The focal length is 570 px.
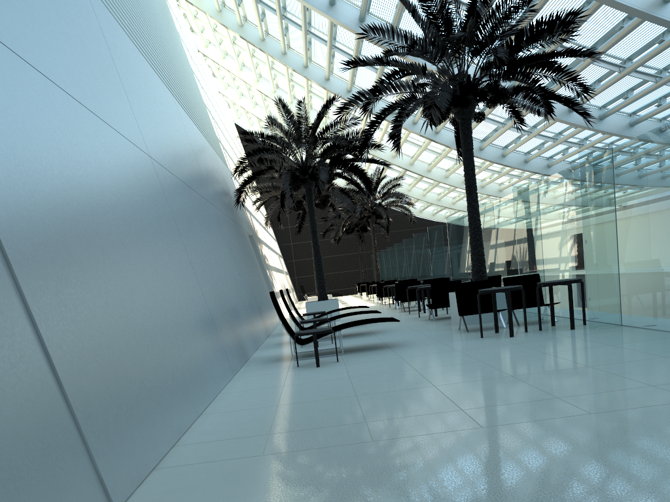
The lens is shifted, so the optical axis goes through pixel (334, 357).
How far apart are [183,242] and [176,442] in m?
4.10

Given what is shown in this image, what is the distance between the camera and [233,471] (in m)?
3.91

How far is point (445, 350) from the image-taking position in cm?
842

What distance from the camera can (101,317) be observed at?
421 cm

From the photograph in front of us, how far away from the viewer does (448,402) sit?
16.9 feet

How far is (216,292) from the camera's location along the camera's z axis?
9.32m

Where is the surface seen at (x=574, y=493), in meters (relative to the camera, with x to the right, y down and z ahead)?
(1.22, 0.69, 2.89)

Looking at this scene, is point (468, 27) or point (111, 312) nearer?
point (111, 312)

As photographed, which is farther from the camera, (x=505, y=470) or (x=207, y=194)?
(x=207, y=194)

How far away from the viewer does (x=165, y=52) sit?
46.0 ft

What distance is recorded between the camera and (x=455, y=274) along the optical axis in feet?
56.0

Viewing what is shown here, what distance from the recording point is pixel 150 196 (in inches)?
281

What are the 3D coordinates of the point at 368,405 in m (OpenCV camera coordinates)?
(0.32, 0.46, 5.41)

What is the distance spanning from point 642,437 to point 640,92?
14.7 metres

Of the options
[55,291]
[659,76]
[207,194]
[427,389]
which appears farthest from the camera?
[659,76]

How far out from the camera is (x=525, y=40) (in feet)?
34.5

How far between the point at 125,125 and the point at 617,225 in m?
7.04

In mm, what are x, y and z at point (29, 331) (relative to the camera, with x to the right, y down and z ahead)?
(-1702, -141, 3174)

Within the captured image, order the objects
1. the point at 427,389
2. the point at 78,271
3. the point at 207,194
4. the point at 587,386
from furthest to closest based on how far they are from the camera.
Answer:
the point at 207,194, the point at 427,389, the point at 587,386, the point at 78,271

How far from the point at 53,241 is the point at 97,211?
1.19 m

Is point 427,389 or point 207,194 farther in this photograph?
point 207,194

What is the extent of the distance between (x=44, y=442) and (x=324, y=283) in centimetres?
1491

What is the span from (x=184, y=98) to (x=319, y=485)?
13.9 metres
